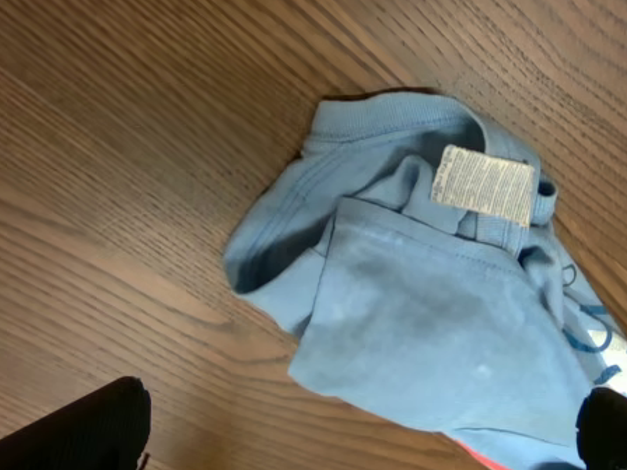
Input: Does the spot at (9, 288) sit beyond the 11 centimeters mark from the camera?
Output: yes
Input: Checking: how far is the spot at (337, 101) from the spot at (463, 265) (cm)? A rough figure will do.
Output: 10 centimeters
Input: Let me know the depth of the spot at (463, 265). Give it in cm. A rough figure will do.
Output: 21 centimeters
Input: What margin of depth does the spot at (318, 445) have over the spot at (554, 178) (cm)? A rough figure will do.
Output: 8 centimeters
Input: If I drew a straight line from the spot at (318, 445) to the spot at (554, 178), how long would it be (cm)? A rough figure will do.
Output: 22 centimeters
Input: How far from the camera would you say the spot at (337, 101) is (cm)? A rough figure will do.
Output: 21 centimeters
